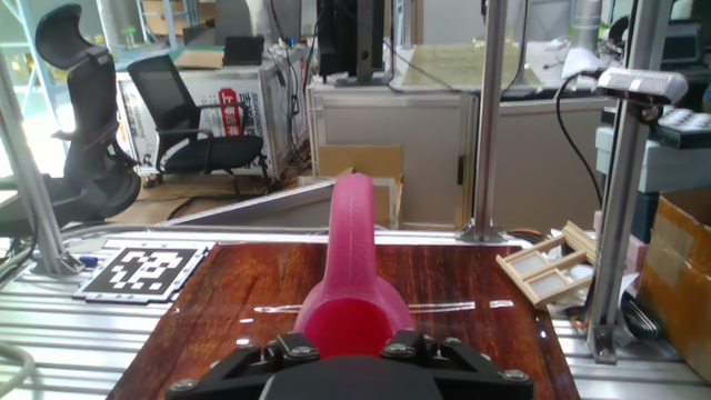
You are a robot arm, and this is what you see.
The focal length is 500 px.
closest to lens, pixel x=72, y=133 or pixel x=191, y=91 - pixel x=72, y=133
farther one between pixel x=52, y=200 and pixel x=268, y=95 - pixel x=268, y=95
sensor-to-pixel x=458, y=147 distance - 2.34 m
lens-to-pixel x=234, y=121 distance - 3.47 m
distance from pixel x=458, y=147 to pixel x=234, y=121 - 1.76 m
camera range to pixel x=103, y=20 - 4.09 m
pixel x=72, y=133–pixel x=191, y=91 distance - 1.40 m
